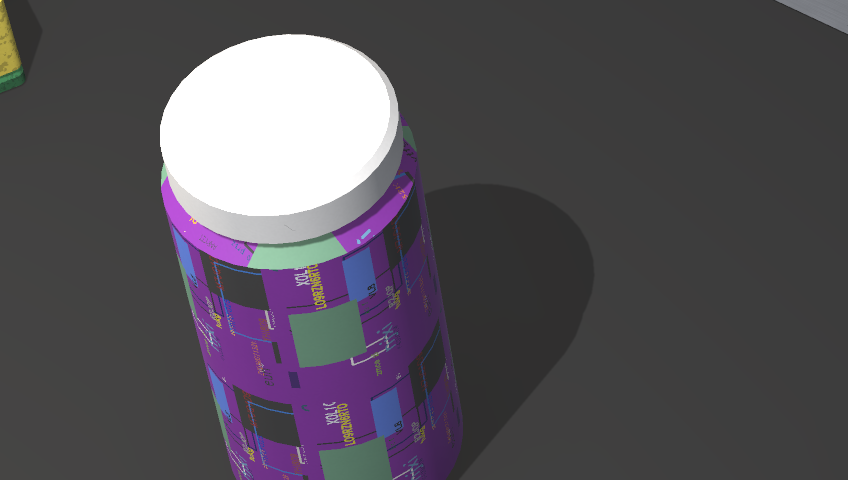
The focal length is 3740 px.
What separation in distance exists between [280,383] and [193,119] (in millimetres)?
78

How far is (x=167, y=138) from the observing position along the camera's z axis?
0.953 m

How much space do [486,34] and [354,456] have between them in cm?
19.5

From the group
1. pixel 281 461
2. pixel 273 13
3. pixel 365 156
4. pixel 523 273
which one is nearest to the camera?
pixel 365 156

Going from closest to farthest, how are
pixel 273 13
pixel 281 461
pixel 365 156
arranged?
pixel 365 156 → pixel 281 461 → pixel 273 13

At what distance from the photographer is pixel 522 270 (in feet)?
3.597

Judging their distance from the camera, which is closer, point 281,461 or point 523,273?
point 281,461

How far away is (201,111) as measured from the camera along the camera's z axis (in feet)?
3.141

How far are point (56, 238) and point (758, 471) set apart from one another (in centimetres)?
23.0

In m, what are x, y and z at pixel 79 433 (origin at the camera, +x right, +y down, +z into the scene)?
(-0.099, 0.056, 1.076)

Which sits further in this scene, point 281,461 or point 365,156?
point 281,461

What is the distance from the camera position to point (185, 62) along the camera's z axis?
116.5 centimetres

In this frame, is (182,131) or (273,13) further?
(273,13)

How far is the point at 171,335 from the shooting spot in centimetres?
109.6

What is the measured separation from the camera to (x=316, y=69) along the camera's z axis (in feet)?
3.157

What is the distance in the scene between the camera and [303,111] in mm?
954

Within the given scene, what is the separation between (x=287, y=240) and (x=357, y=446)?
87mm

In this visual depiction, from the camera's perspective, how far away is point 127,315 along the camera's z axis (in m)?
1.102

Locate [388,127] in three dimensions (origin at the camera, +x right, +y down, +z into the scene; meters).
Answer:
(-0.009, -0.029, 0.947)

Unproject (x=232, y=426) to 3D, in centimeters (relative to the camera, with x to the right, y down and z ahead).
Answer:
(-5.2, 5.1, 102.0)

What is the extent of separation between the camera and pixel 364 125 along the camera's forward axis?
3.111 ft

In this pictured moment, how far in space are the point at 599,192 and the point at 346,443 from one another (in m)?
0.147
